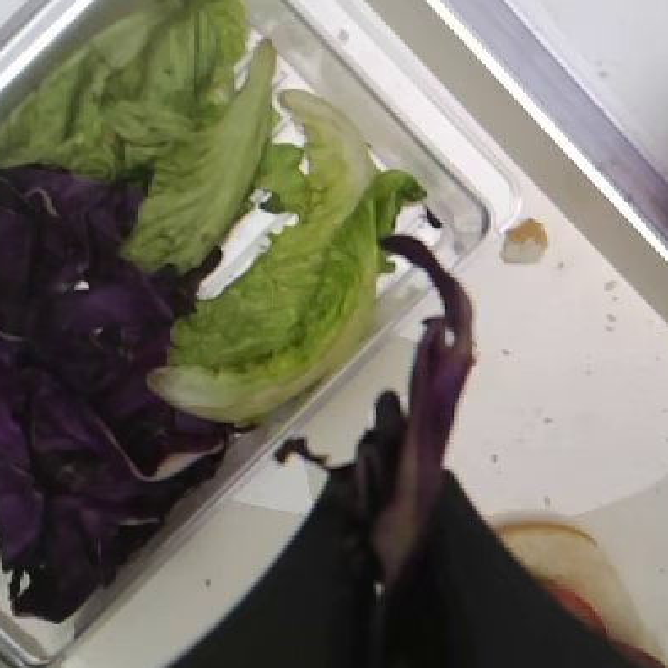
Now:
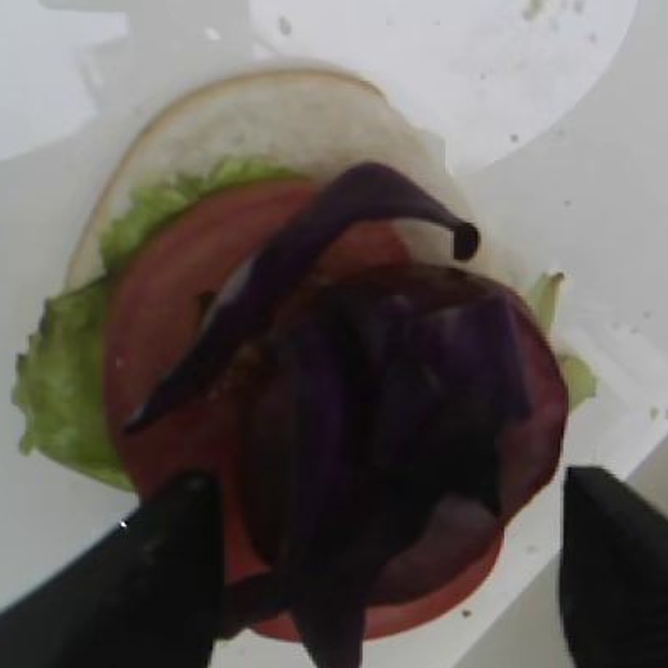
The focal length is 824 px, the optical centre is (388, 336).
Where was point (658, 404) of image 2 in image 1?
out of view
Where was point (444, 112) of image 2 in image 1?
[624, 552]
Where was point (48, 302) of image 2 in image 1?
hidden
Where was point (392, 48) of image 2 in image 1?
[600, 517]
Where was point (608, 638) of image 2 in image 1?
on the gripper
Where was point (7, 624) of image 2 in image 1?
on the gripper
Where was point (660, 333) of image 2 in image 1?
out of view
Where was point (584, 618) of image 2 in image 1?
on the gripper
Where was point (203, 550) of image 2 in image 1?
on the gripper
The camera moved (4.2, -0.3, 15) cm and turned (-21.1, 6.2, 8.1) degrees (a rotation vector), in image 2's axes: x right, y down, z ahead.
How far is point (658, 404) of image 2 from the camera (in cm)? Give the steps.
Same point in image 1: out of view, so can't triangulate
Depth ≈ 20.1 cm
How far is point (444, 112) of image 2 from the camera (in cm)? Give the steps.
Same point in image 1: (624, 552)
Lens distortion: small
With the camera's turn undone = (624, 552) rotated by (21.1, -6.2, -8.1) degrees = (531, 215)
Shift in y = 215 − 112 = 103 px
Pixels from centre = 215 − 336 = -121 px
Depth = (focal length × move down − pixels from centre × move ahead) / shift = (824 × (-0.3) − (-121) × 15) / 103 = (-247.2 − (-1815)) / 103 = 1567.8 / 103 = 15.2 cm
